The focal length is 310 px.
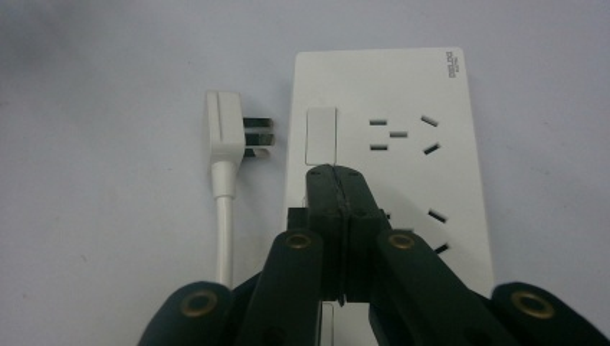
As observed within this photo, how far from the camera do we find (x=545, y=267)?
13.8 cm

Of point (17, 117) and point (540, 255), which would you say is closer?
point (540, 255)

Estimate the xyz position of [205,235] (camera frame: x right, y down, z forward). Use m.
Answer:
(-0.051, 0.033, 0.162)

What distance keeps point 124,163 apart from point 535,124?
226 millimetres

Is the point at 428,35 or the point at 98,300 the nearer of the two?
the point at 98,300

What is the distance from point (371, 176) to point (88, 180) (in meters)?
0.162

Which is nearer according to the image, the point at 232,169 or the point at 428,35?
the point at 232,169

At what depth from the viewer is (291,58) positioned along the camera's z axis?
19.1 centimetres

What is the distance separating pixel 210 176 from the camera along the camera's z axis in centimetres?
15.0

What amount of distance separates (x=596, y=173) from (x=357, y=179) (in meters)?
0.136

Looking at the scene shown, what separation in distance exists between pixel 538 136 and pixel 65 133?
27.1 centimetres

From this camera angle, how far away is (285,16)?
0.201 meters

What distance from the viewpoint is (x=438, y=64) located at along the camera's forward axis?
0.150 meters

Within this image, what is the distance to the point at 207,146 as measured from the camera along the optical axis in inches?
5.75

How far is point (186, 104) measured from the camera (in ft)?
0.621

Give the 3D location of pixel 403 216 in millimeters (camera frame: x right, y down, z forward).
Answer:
(41, 18, 129)

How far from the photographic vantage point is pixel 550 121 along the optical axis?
0.159 meters

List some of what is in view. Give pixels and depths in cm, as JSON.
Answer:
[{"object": "white power strip", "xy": [402, 144], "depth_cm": 13.9}, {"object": "rocker switch", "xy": [321, 134], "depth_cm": 14.4}]
